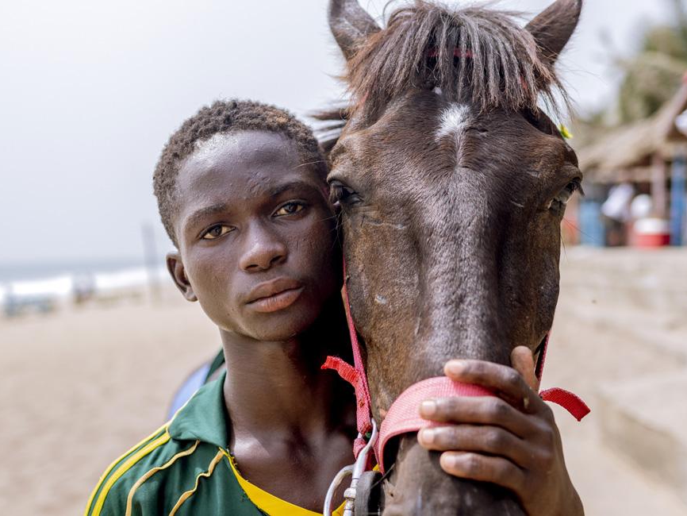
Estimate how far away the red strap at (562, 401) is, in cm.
138.9
